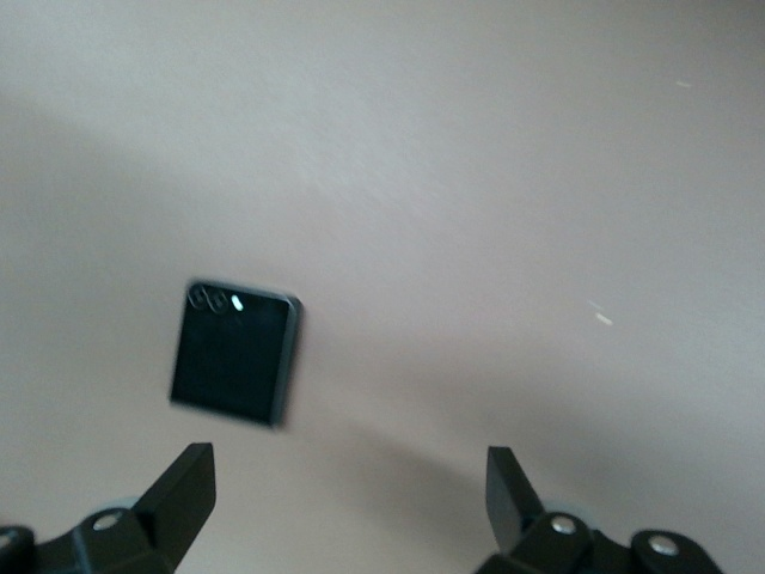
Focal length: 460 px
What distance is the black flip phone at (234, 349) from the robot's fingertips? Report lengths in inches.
6.0

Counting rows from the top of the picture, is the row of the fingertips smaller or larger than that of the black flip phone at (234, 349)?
larger

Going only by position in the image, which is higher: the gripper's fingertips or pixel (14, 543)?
the gripper's fingertips

